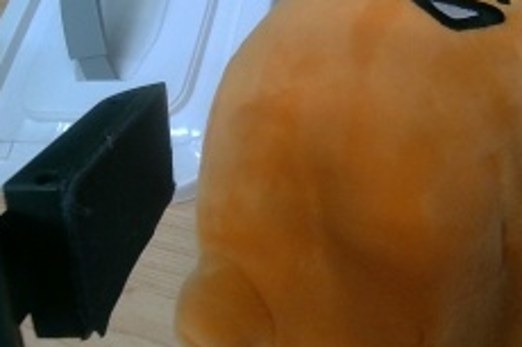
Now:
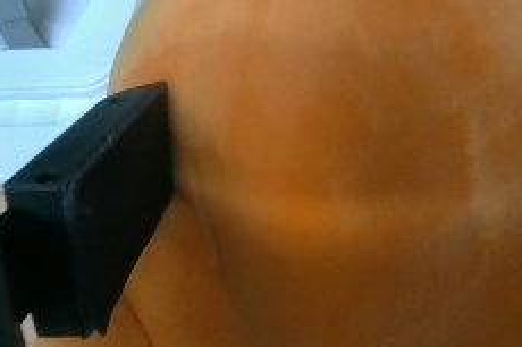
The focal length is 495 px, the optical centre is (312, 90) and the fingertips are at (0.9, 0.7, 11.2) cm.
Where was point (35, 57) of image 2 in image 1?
[108, 88]
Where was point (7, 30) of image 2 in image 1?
[86, 64]
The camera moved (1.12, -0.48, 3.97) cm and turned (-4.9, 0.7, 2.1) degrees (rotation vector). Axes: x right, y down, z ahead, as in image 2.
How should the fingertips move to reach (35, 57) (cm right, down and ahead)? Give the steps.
Match in image 1: (108, 88)
Lens distortion: small
Without the rotation = (108, 88) rotated by (4.9, -0.7, -2.1) degrees = (99, 53)
Parallax in x = 99 − 35 = 64 px
Pixels from centre = 99 − 312 = -213 px
Depth = (focal length × move right − pixels from centre × move ahead) / parallax = (495 × 1.12 − (-213) × 3.97) / 64 = (554.4 − (-845.61)) / 64 = 1400.01 / 64 = 21.9 cm
Right of the camera ≈ -12.4 cm
Down from the camera ≈ -1.4 cm
From the fingertips = (right, down, depth) − fingertips = (-12.4, -1.4, 21.9) − (0.9, 0.7, 11.2) = (-13.3, -2.1, 10.7) cm
Is that point where the fingertips would close? no
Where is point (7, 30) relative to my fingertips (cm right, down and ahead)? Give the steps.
Match in image 1: (86, 64)
Lens distortion: small
Without the rotation = (86, 64) rotated by (4.9, -0.7, -2.1) degrees = (75, 30)
Parallax in x = 75 − 7 = 68 px
Pixels from centre = 75 − 312 = -237 px
Depth = (focal length × move right − pixels from centre × move ahead) / parallax = (495 × 1.12 − (-237) × 3.97) / 68 = (554.4 − (-940.89)) / 68 = 1495.29 / 68 = 22.0 cm
Right of the camera = (x − centre x) × depth / focal length = (7 − 312) × 22.0 / 495 = -13.6 cm
Down from the camera = (y − centre y) × depth / focal length = (30 − 90) × 22.0 / 495 = -2.7 cm
From the fingertips = (right, down, depth) − fingertips = (-13.6, -2.7, 22.0) − (0.9, 0.7, 11.2) = (-14.5, -3.4, 10.8) cm
Is that point where the fingertips would close? no
